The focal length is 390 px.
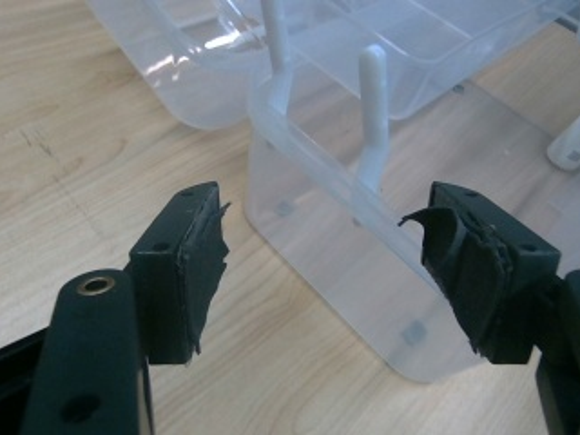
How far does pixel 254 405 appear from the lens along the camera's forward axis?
20.7cm

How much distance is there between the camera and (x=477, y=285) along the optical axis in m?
0.083

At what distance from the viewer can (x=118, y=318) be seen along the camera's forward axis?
0.064m

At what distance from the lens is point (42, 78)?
12.33 inches

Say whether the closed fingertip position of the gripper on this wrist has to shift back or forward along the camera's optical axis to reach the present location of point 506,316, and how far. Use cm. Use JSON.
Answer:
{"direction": "back", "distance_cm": 3.1}

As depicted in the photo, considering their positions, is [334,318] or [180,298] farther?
[334,318]

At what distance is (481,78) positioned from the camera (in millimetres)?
425

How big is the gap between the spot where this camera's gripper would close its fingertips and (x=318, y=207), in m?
0.095

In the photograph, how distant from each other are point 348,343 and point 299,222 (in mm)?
79

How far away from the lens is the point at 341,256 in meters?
0.209

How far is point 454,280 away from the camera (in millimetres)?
93

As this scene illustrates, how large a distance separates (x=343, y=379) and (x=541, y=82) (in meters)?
0.419

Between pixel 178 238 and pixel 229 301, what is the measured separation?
163 millimetres

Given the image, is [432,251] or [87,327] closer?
[87,327]

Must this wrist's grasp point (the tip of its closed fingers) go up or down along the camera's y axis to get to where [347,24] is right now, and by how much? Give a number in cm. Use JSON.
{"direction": "up", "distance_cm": 7.7}

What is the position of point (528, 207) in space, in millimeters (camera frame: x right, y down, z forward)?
(199, -8, 324)

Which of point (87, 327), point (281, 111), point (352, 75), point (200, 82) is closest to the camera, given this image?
point (87, 327)

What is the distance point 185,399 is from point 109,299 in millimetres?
159

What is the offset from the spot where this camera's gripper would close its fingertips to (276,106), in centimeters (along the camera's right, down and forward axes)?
(-1.3, -4.9, 8.3)

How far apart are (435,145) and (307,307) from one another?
7.82 inches

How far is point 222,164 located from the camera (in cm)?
29.5

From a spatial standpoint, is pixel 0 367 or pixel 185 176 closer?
pixel 0 367

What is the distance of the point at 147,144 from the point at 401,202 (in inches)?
7.75

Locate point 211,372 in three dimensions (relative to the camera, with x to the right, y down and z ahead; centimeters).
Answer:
(-4.3, 8.4, 21.3)

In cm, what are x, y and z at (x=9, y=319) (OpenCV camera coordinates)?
(-15.0, 5.5, 21.2)

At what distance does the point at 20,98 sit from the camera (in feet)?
0.981

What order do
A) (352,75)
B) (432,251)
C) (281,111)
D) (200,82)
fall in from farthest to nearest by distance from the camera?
(200,82)
(281,111)
(352,75)
(432,251)
